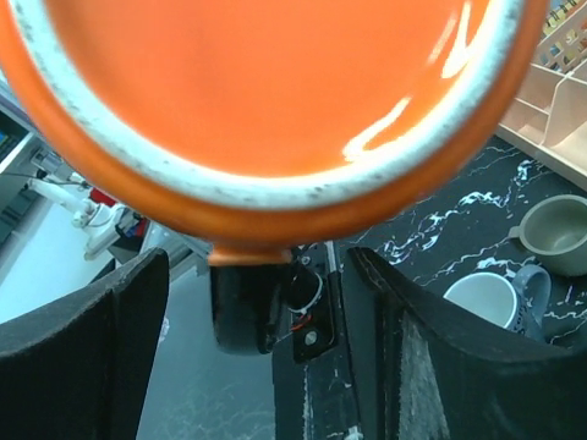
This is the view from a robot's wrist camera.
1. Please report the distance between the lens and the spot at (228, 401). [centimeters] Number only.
70.2
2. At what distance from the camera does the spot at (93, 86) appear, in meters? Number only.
0.063
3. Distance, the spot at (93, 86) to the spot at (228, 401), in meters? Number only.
0.701
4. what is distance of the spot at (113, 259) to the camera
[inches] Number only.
70.0
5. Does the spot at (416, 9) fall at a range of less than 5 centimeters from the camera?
no
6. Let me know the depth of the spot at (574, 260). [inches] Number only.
16.8
